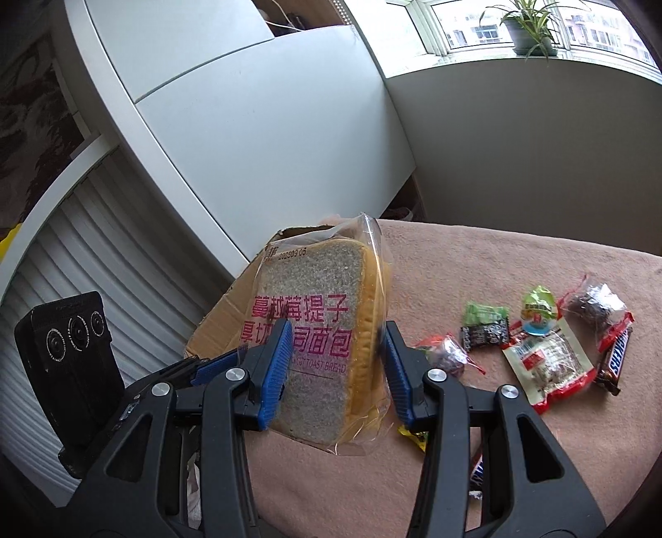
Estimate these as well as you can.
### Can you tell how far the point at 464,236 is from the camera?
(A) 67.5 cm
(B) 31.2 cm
(B)

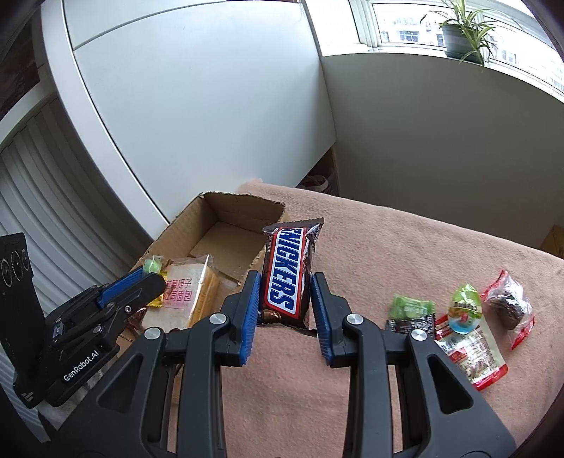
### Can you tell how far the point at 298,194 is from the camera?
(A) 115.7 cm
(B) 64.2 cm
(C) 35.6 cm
(C)

